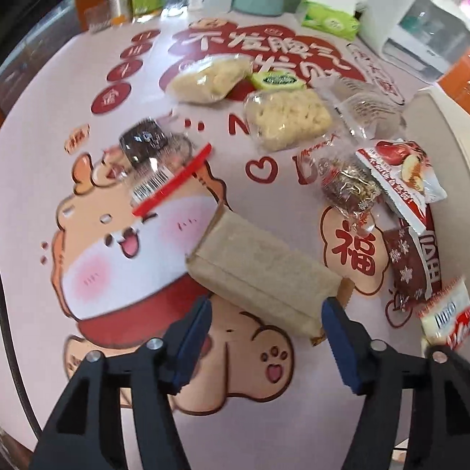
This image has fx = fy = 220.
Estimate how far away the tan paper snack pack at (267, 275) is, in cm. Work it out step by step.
Physical size ≈ 5.6 cm
Edges: (246, 310), (286, 244)
Size in pixels = √((286 - 246)² + (310 - 244)²) = 77 px
Distance from the camera = focal length × physical size / size in pixels = 220 × 5.6 / 77 = 16.0 cm
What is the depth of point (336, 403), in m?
0.15
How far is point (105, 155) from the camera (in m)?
0.16
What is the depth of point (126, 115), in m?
0.17
